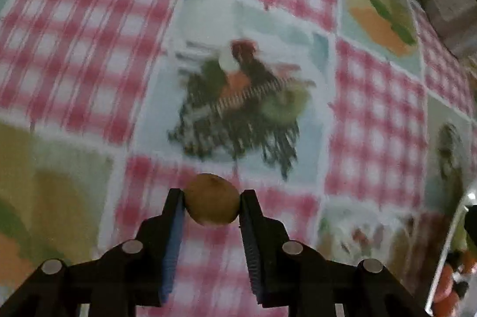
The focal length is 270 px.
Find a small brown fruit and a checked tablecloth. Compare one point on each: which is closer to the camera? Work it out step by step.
Small brown fruit: pixel (214, 199), depth ~ 10.4 cm
Checked tablecloth: pixel (82, 46), depth ~ 15.1 cm
Compare the depths: 10.4 < 15.1
Closer: small brown fruit
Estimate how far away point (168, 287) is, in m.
0.066
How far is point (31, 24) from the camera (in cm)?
14.6
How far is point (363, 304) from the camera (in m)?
0.049
